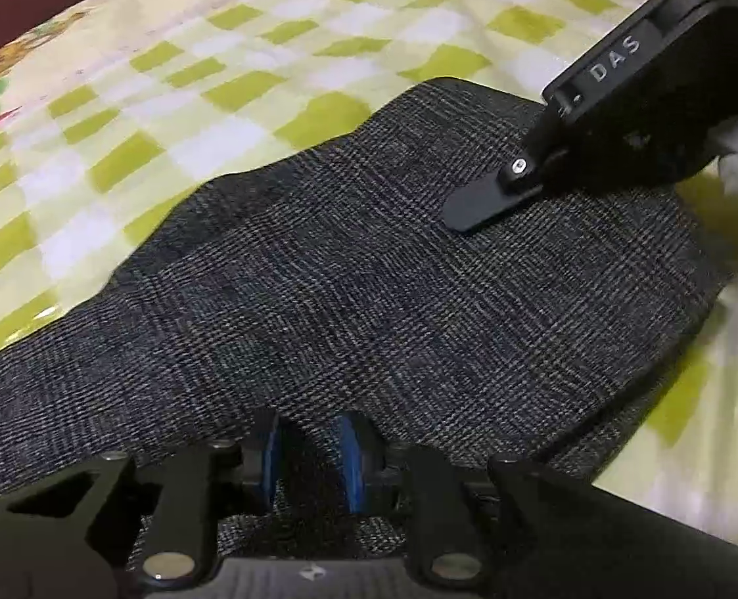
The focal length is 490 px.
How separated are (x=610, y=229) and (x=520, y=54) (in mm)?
225

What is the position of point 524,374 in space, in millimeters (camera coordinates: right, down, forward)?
(54, 26, 163)

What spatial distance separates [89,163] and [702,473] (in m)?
0.428

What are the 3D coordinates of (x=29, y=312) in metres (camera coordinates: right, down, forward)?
(-0.196, 0.007, 0.233)

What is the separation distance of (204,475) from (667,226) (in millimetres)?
196

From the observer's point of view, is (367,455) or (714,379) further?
(714,379)

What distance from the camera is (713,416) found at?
155mm

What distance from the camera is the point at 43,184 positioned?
12.77 inches

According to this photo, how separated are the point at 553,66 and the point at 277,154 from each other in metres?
0.219

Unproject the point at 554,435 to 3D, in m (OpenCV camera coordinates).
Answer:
(0.063, 0.044, 0.150)

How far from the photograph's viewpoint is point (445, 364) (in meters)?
0.167

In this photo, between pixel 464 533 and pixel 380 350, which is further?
pixel 380 350

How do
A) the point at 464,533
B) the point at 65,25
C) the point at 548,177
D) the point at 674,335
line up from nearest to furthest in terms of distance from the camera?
the point at 464,533, the point at 674,335, the point at 548,177, the point at 65,25

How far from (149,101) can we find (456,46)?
27.2 cm

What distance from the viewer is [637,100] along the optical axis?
6.22 inches

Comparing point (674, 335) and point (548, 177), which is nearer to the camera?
point (674, 335)

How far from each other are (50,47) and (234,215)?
73.4 cm

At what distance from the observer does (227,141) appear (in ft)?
1.006

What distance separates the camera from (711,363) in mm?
168

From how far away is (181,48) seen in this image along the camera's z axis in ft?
1.553

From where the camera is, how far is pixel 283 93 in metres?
0.339

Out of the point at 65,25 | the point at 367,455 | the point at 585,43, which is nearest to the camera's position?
the point at 367,455

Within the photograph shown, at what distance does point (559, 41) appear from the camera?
0.345 meters
